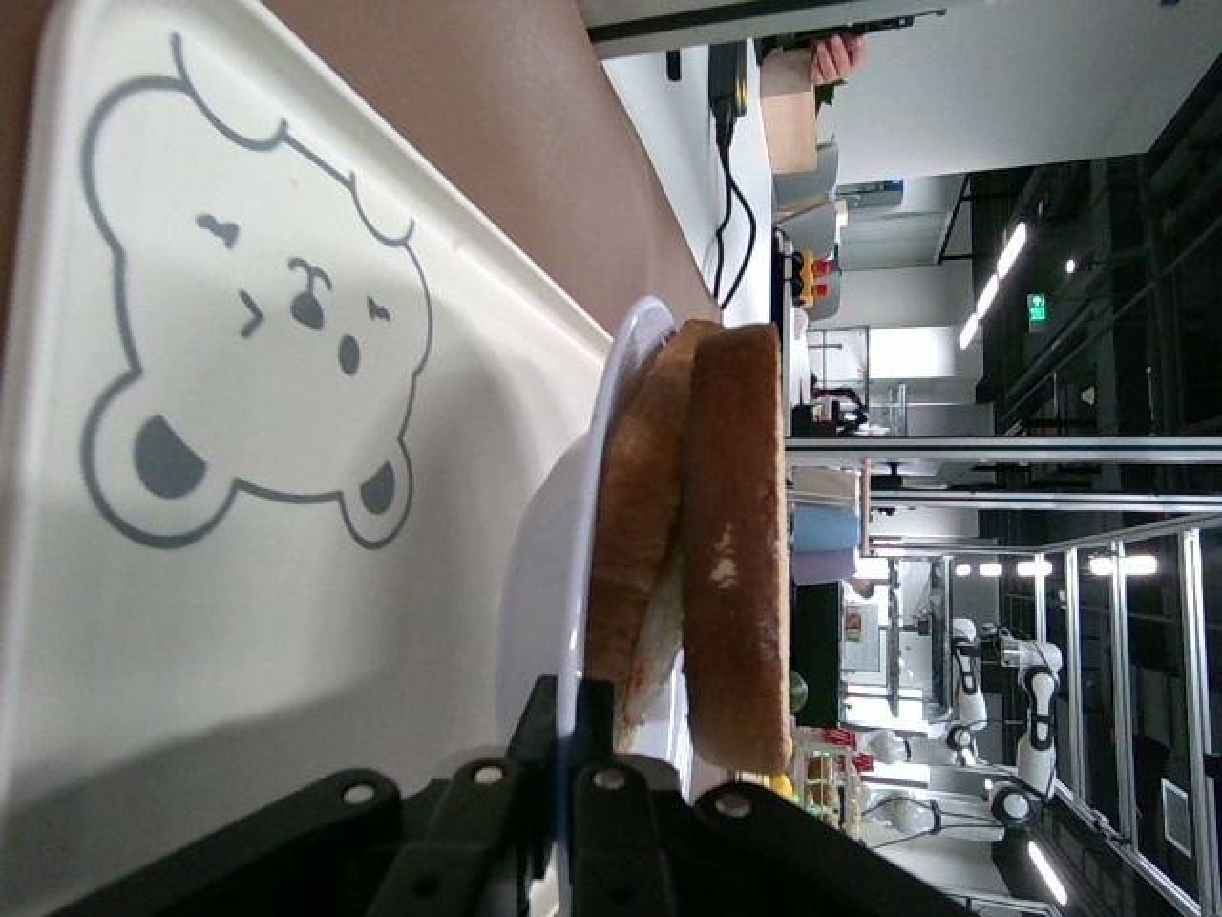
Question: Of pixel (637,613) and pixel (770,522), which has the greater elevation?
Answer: pixel (770,522)

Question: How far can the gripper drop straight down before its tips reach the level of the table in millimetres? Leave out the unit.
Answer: 70

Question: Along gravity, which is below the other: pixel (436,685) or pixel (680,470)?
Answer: pixel (436,685)

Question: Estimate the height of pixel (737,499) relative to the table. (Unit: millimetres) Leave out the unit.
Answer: 108

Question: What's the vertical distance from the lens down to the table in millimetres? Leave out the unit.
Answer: 127

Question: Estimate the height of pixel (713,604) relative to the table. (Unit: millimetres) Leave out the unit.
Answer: 104

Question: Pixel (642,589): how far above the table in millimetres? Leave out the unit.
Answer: 88

